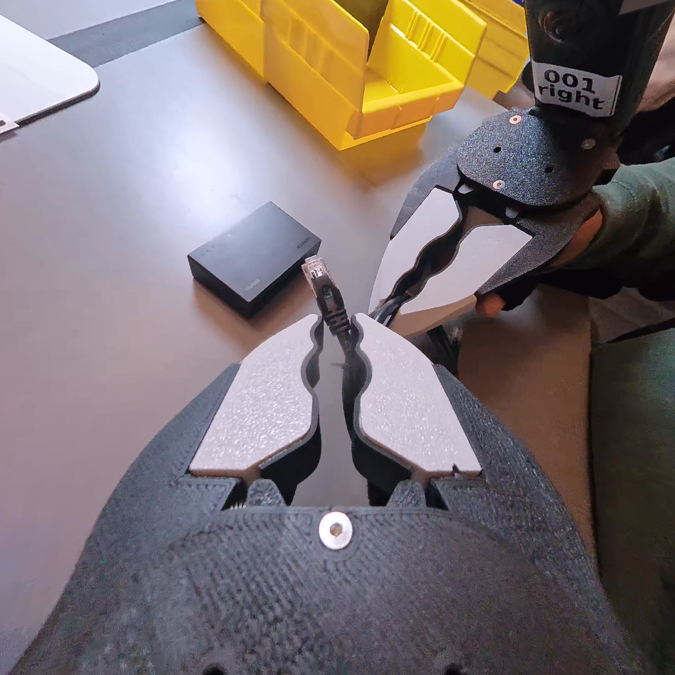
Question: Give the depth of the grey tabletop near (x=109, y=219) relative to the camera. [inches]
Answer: 8.1

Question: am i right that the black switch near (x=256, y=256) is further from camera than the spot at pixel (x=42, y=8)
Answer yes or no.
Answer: no

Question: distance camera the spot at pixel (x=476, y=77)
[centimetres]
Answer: 55.2

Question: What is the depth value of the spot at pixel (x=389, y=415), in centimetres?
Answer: 7.7

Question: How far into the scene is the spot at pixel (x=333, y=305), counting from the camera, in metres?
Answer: 0.134

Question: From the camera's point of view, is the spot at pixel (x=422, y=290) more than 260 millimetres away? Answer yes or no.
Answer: no

